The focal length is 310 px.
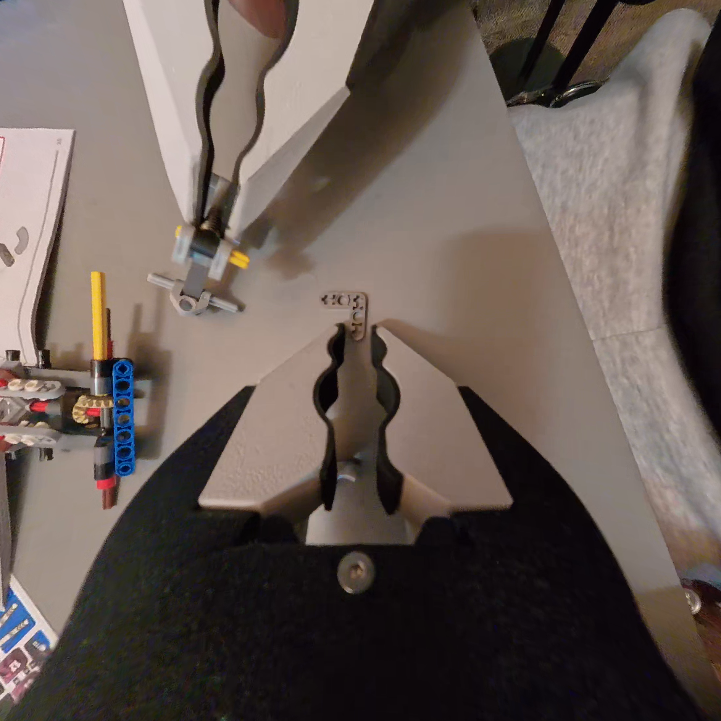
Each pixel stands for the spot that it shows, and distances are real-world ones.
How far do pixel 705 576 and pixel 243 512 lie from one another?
0.339 metres

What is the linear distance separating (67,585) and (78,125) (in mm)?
255

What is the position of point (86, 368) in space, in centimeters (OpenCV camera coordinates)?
(-15.0, 0.4, 16.7)

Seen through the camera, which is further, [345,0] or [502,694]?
[345,0]

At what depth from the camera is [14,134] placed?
0.585 feet

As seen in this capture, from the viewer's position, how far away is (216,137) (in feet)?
0.551

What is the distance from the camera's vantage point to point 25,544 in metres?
0.165

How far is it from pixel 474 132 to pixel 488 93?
0.83 inches

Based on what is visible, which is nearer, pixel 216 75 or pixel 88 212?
pixel 216 75

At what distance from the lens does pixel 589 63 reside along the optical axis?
0.865m

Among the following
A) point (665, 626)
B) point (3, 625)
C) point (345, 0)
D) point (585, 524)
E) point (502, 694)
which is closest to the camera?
point (502, 694)

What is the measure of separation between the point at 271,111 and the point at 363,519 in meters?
0.166

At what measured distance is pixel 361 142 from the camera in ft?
0.526

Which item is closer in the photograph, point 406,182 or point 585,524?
point 585,524

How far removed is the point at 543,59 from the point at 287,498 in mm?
1262

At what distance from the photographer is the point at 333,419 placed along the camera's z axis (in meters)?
0.154

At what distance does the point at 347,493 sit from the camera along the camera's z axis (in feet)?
0.497

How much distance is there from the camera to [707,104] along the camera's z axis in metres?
0.183

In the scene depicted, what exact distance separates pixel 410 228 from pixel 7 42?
0.878 feet

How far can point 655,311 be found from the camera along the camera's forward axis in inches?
7.39

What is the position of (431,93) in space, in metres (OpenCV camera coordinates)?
(0.036, -0.137, 0.158)

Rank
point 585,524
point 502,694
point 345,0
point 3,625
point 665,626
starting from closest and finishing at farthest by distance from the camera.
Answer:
1. point 502,694
2. point 585,524
3. point 345,0
4. point 665,626
5. point 3,625

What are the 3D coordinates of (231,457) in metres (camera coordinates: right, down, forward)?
(-0.031, 0.023, 0.073)
